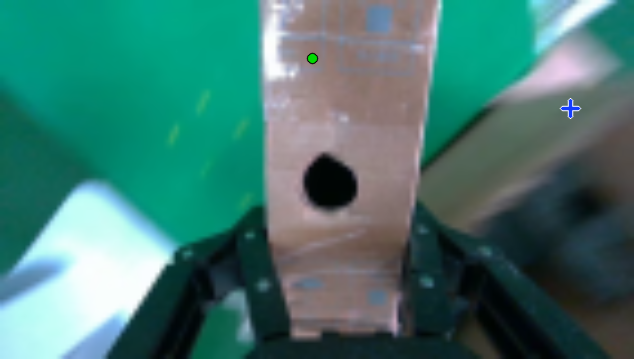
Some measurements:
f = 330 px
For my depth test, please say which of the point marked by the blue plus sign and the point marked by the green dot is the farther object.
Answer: The point marked by the blue plus sign is the more distant one.
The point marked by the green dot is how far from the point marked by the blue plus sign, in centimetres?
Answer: They're about 39.0cm apart.
